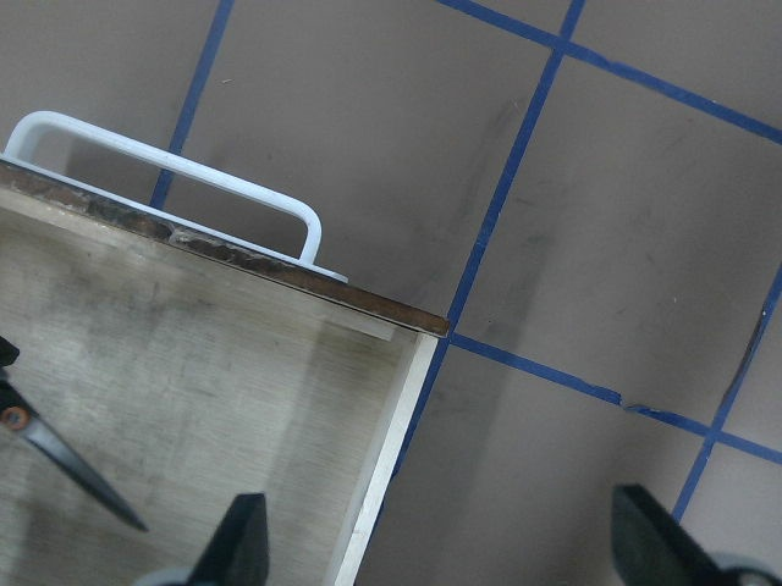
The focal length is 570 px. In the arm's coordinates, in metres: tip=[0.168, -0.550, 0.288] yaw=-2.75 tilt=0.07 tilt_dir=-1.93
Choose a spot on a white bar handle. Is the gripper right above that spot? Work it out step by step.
White bar handle: at (26, 137)
Where the gripper would land: (406, 393)
Gap right in the picture ~ -0.191 m
Gap up in the picture ~ 0.136 m
Picture right, in the arm's axes = (cos(yaw), sin(yaw)) = (cos(-2.75), sin(-2.75)) = (-0.924, -0.382)
Picture up, in the arm's axes = (-sin(yaw), cos(yaw)) = (0.382, -0.924)
Move = gap right * picture right + gap up * picture up = -0.191 * (-0.924, -0.382) + 0.136 * (0.382, -0.924) = (0.228, -0.053) m
New position = tip + move = (0.168, -0.550) + (0.228, -0.053) = (0.396, -0.603) m
Distance to move = sqrt(0.228**2 + (-0.053)**2) = 0.234 m
Lined up (within 0.02 m)? 0.234 >= 0.02, so no
